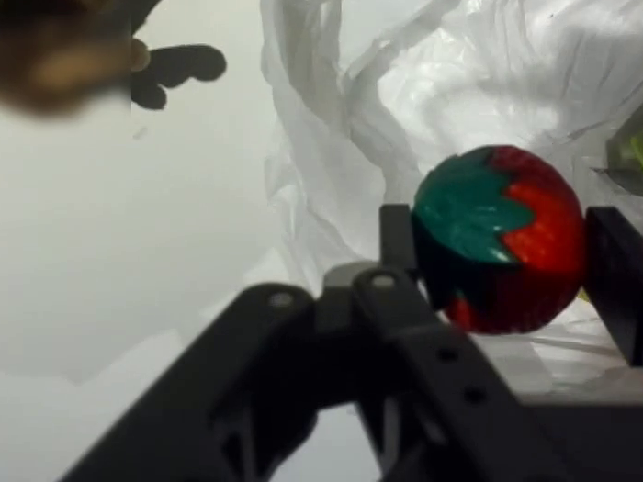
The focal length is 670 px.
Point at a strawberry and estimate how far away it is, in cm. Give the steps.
Pixel: (501, 238)
Opposite edges: (492, 145), (506, 333)
Span in the image = sqrt((506 - 492)**2 + (333 - 145)**2) = 189 px
Actual span ~ 4.5 cm
Depth = focal length * actual span / span in the image = 670 * 4.5 / 189 = 16.0 cm
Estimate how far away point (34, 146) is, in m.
0.372
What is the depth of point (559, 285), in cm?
15.0
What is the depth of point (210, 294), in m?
0.387
